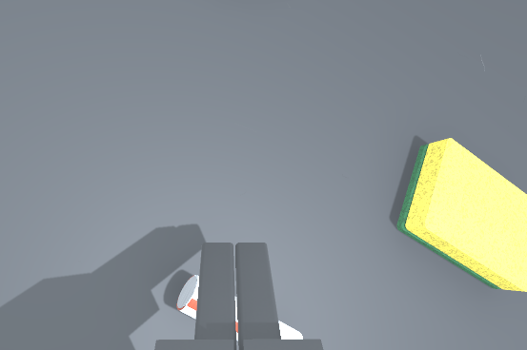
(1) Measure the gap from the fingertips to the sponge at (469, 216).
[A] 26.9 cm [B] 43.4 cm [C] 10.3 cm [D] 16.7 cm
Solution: D
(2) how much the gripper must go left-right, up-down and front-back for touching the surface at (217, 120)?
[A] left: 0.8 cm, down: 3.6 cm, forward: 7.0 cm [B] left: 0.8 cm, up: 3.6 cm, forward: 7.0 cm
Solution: B
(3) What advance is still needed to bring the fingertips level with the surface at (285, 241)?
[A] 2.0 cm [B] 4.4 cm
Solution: B
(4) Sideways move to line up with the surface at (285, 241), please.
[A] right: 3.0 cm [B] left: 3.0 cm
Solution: A
